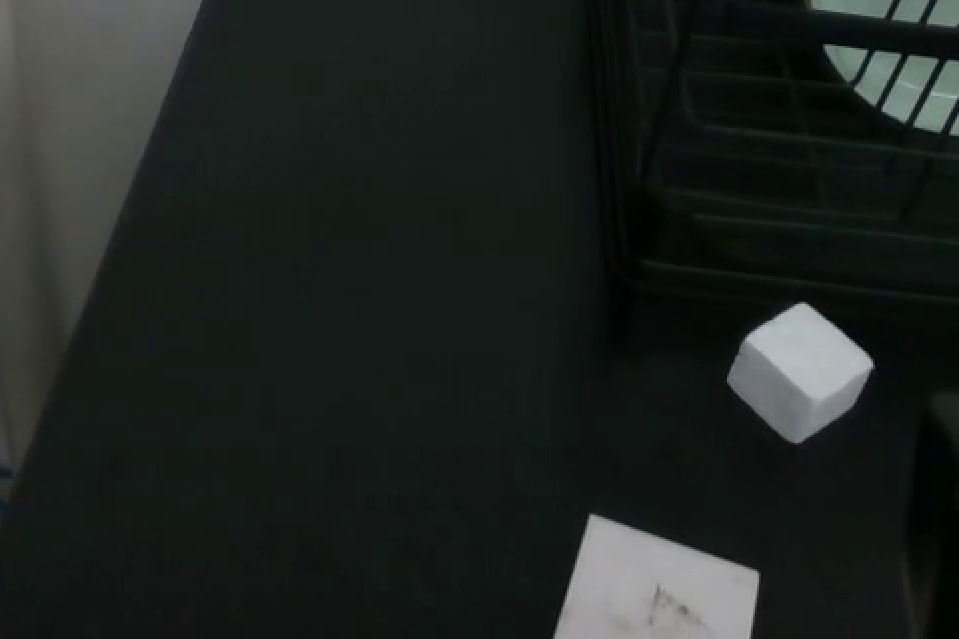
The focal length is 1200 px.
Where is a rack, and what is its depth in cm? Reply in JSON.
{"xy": [762, 188], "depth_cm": 53.0}
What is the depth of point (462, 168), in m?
0.54
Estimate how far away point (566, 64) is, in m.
0.61
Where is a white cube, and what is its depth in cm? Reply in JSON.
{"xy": [798, 370], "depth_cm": 43.5}
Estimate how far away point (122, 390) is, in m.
0.41
